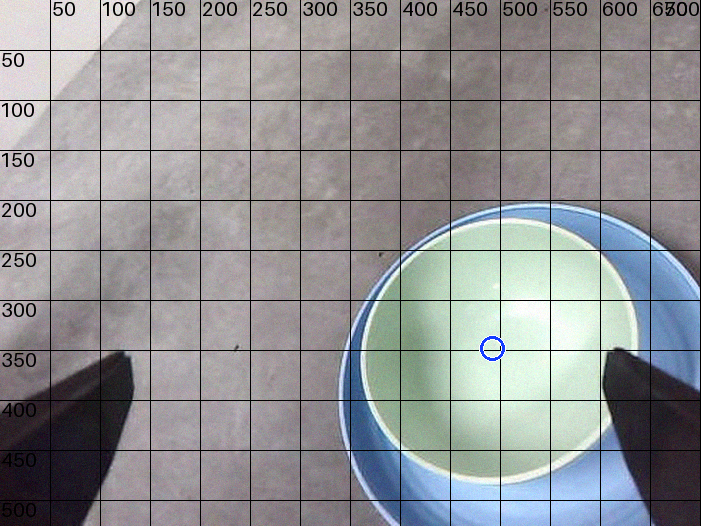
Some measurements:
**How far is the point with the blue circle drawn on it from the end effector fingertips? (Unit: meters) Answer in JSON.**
{"value_m": 0.259}

